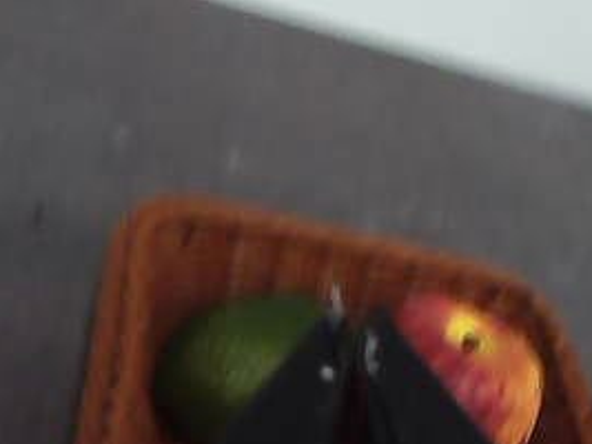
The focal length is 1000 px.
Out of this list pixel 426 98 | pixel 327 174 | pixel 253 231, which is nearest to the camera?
pixel 253 231

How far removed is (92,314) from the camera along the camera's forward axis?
454mm

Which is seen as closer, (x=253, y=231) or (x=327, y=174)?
(x=253, y=231)

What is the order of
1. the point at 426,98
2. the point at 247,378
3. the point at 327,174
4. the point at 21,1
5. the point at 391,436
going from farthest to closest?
the point at 426,98 > the point at 21,1 > the point at 327,174 > the point at 247,378 > the point at 391,436

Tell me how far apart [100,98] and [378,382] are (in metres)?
0.497

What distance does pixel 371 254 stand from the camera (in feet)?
1.444

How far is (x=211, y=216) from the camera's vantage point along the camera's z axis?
426mm

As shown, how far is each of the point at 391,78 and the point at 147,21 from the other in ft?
0.587

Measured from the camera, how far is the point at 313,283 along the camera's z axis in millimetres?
445

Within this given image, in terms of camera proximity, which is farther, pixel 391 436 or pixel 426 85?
pixel 426 85

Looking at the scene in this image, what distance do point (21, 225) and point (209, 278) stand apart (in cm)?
10.5

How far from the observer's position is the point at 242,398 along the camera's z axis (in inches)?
14.60

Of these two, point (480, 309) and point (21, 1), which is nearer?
point (480, 309)

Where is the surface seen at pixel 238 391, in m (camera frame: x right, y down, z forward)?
(-0.020, 0.060, 0.371)

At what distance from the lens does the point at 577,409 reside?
406mm

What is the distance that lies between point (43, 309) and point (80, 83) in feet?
0.604

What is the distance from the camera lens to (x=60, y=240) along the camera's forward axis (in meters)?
0.483

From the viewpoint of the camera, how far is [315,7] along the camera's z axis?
0.737 metres

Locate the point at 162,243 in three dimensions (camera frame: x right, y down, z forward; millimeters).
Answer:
(-54, 8, 416)

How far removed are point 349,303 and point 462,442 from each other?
354mm

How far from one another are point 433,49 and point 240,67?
6.96 inches

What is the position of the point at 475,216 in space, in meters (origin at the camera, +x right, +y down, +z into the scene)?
(0.110, -0.003, 0.613)

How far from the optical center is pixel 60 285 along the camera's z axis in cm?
46.2
